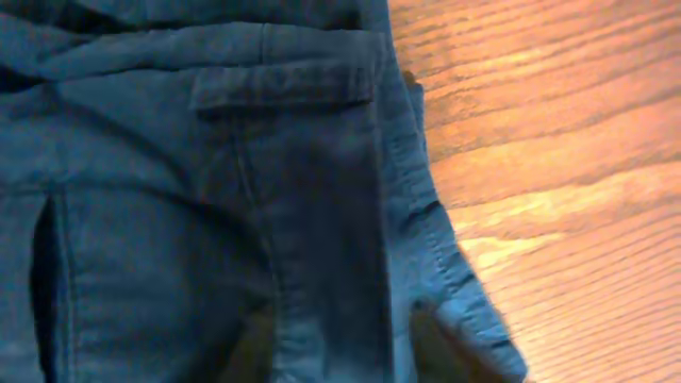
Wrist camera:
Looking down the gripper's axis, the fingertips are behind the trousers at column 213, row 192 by 2.5 in.
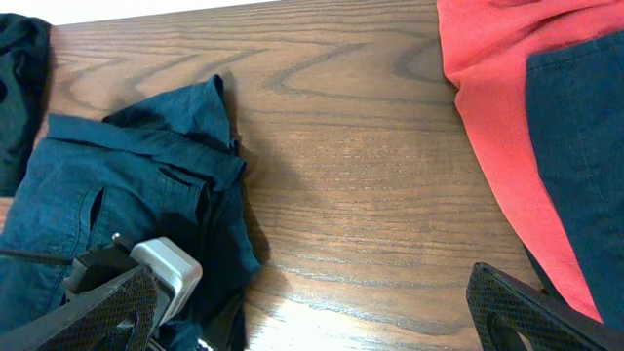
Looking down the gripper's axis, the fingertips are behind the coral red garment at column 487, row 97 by 8.0 in.
